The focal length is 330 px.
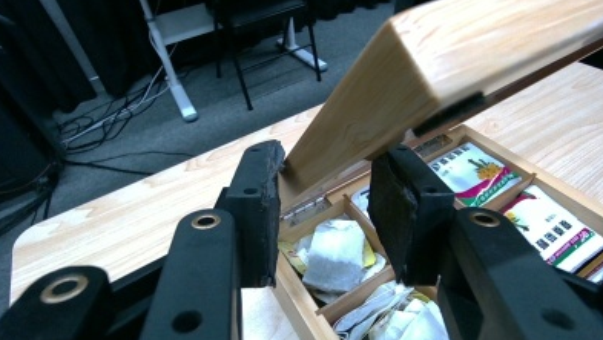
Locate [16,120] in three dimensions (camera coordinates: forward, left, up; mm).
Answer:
(1201, 1027, 179)

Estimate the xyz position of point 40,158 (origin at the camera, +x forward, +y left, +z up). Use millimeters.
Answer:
(1293, 1013, 44)

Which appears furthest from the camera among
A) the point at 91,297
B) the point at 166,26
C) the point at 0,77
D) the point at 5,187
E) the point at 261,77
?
the point at 261,77

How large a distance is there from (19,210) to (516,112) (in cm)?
164.7

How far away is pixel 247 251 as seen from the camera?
8.3 cm

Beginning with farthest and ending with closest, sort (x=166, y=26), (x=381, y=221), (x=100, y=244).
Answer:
(x=166, y=26) → (x=100, y=244) → (x=381, y=221)

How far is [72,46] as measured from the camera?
184.5 cm

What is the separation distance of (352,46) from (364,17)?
506 mm

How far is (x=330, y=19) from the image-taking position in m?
2.527

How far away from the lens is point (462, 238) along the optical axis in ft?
0.232

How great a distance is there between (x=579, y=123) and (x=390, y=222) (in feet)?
1.540

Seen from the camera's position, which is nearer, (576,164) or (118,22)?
(576,164)

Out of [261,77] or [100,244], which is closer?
[100,244]

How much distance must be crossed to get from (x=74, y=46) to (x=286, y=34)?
1.181m

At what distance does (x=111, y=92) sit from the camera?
1.950 meters

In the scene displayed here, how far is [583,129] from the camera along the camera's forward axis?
409 mm

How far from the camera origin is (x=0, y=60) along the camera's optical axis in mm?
1219

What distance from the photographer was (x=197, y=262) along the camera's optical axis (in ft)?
0.203

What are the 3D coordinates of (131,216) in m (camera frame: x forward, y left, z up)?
(0.373, 0.191, -0.053)

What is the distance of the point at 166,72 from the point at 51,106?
2.073ft

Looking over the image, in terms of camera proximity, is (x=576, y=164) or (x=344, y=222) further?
(x=576, y=164)

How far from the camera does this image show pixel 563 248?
0.225 meters

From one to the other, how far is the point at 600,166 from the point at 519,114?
11.4 cm
